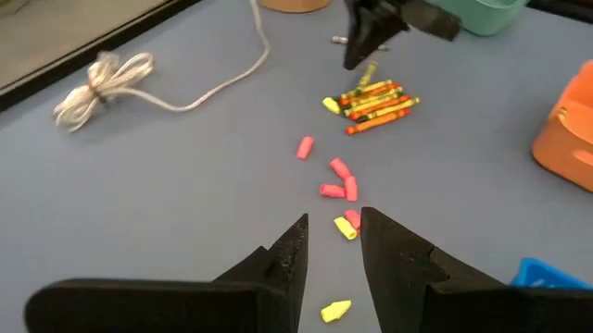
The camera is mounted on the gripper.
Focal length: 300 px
How far off is point (88, 135) from whoever took this picture? 13.8 in.
how far apart point (88, 135) and point (525, 45) The distance is about 25.2 in.
What's the depth of point (410, 47) in this frame? Looks like 18.3 in.
How far back from the lens is point (566, 207)? Somewhere near 12.2 in.
